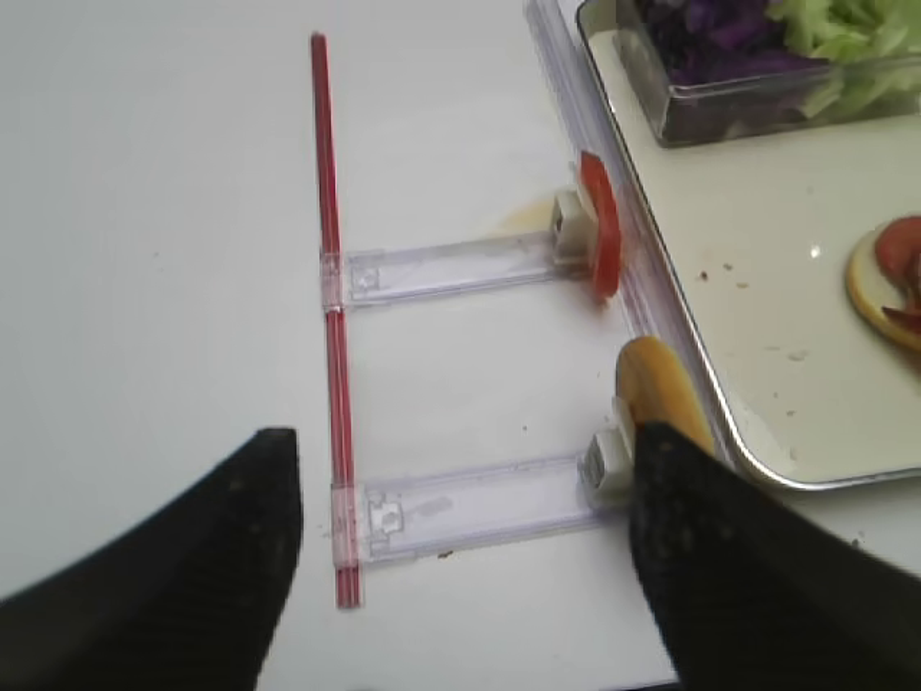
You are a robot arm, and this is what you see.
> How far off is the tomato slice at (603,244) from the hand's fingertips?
24.9 centimetres.
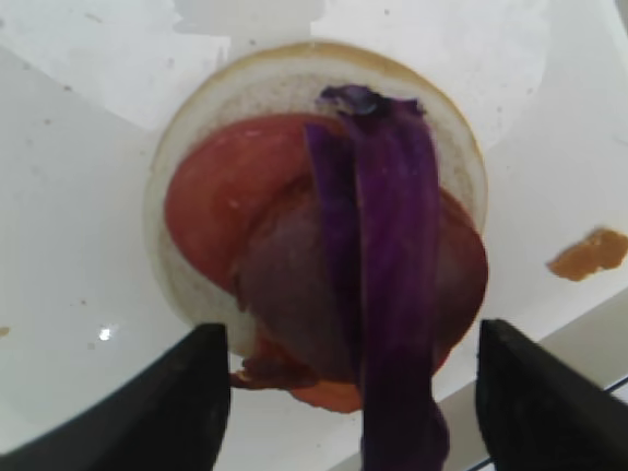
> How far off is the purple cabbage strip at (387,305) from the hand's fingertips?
2.2 centimetres.
